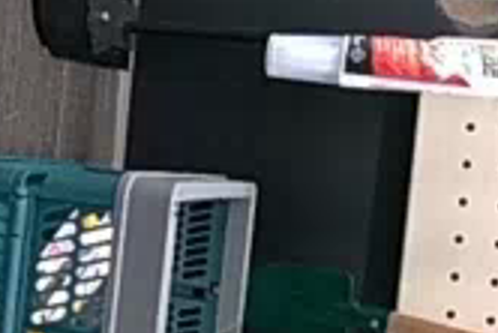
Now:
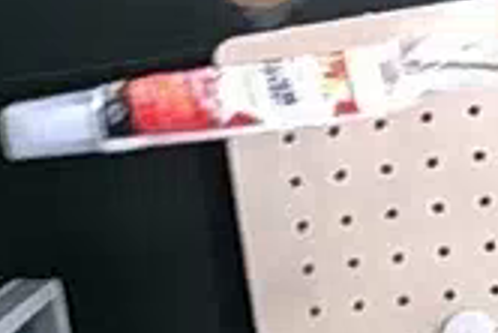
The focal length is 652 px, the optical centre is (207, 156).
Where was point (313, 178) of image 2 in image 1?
[483, 165]
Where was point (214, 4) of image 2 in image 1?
[432, 11]
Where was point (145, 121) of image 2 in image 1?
[379, 66]
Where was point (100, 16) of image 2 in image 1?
[332, 2]
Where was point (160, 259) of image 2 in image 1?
[328, 207]
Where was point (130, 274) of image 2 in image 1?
[299, 213]
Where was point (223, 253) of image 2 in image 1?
[383, 215]
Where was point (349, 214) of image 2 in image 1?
out of view
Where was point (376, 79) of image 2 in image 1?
out of view
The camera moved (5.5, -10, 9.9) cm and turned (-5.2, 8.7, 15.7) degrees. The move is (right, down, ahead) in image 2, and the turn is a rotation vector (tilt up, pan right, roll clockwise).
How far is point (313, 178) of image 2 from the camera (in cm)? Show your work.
In image 1: (483, 165)
Lens distortion: small
With the camera's turn undone = (483, 165) rotated by (5.2, -8.7, -15.7) degrees = (360, 48)
Disparity in y = 48 − 178 = -130 px
Pixels from centre = 48 − 156 = -108 px
Depth = (focal length × move down − pixels from centre × move ahead) ÷ disparity = (652 × (-10) − (-108) × 9.9) ÷ (-130) = (-6520 − (-1069.2)) ÷ (-130) = -5450.8 ÷ (-130) = 41.9 cm
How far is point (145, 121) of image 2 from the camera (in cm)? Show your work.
In image 1: (379, 66)
Lens distortion: small
With the camera's turn undone = (379, 66) rotated by (5.2, -8.7, -15.7) degrees = (242, -21)
Disparity in y = -21 − 121 = -142 px
Pixels from centre = -21 − 156 = -177 px
Depth = (focal length × move down − pixels from centre × move ahead) ÷ disparity = (652 × (-10) − (-177) × 9.9) ÷ (-142) = (-6520 − (-1752.3)) ÷ (-142) = -4767.7 ÷ (-142) = 33.6 cm
